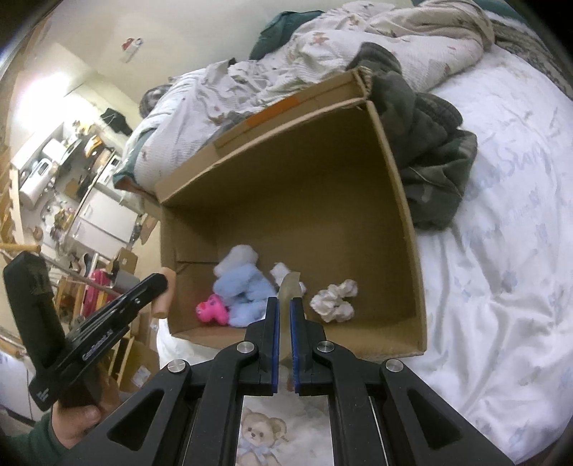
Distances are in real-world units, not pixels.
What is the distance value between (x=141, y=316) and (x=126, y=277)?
0.381m

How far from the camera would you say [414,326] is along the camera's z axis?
153 mm

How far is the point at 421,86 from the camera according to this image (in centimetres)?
26.2

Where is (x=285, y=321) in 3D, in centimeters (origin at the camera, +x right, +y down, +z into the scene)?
(0.1, 4.4, 12.9)

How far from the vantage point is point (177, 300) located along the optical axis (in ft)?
0.871

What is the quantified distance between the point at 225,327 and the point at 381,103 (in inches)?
12.90

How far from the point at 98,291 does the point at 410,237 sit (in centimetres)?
198.3

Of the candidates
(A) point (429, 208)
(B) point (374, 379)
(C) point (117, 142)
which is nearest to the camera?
(B) point (374, 379)

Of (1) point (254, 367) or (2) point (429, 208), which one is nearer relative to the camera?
(1) point (254, 367)

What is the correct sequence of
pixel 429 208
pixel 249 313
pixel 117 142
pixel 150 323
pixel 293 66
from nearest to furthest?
pixel 429 208
pixel 249 313
pixel 293 66
pixel 150 323
pixel 117 142

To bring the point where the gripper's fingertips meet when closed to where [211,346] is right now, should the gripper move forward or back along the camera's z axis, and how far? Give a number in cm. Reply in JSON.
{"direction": "forward", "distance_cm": 6.7}

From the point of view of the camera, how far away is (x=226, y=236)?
337 mm

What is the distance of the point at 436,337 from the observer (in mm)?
165

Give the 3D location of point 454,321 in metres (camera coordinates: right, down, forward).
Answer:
(0.164, 0.070, 0.159)

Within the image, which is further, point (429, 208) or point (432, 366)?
point (429, 208)

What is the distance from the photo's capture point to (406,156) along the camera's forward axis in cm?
19.8

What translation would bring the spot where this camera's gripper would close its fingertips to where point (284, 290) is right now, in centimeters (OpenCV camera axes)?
(-0.1, -0.9, 1.5)

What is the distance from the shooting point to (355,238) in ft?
0.757

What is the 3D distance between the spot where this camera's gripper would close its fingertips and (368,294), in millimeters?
124

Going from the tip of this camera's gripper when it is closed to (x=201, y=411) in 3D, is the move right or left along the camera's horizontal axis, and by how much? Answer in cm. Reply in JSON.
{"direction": "left", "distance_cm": 2.4}

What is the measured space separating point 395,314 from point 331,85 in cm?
31.7

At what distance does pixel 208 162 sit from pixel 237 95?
1.460 ft

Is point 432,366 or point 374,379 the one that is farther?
point 432,366

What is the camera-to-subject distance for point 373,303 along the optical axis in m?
0.213

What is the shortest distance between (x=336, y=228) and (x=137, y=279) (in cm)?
200.5

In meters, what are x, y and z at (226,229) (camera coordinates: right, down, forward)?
(-0.092, -0.029, 0.338)

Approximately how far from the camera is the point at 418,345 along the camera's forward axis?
11.3 centimetres
